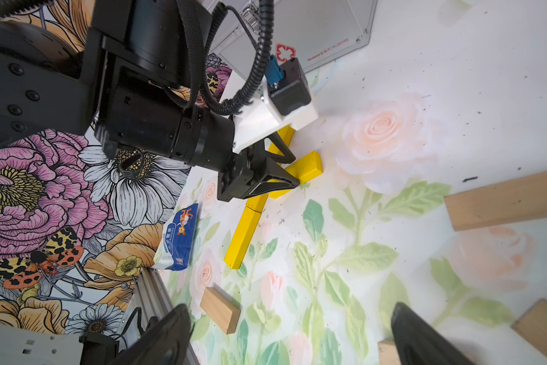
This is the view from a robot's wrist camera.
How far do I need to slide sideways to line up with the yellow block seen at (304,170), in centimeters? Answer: Right 1.8 cm
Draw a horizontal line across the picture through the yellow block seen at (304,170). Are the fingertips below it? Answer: Yes
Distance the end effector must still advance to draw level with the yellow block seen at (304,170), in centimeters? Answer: Roughly 20.9 cm
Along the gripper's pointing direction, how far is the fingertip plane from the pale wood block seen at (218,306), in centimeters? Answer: Roughly 14.5 cm
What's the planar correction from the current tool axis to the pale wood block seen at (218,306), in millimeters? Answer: Left 110 mm / down 196 mm
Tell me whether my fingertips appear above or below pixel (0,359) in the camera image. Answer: Above
